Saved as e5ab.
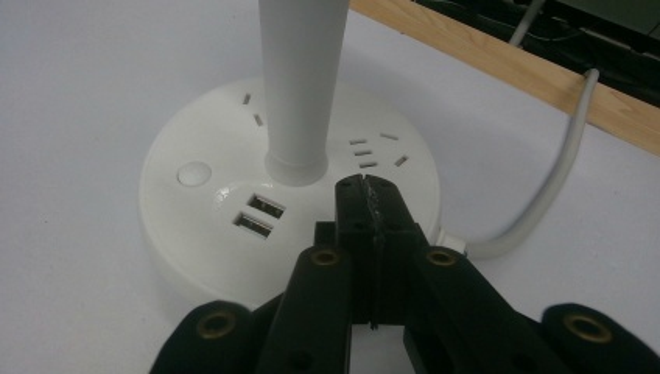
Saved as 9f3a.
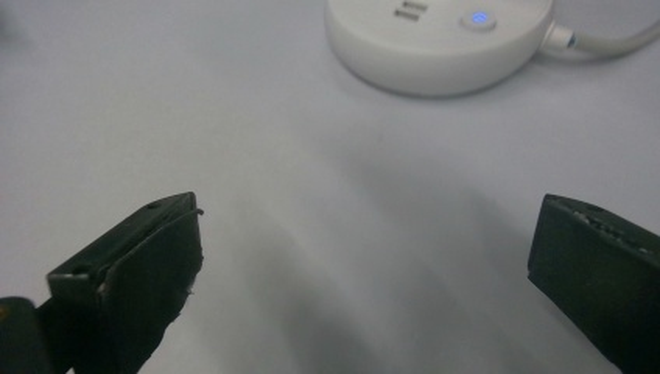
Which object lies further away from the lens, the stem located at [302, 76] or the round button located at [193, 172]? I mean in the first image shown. The farther one is the round button.
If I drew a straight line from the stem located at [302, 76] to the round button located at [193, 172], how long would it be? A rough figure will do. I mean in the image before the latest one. Somewhere around 60 mm.
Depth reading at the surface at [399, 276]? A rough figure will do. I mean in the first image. 77 mm or so.
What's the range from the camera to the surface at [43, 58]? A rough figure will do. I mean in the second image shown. It's roughly 227 mm from the lens.
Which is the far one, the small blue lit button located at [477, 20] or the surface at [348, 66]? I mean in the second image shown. The surface at [348, 66] is further away.
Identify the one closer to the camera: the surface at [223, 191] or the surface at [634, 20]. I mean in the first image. The surface at [223, 191] is the nearer one.
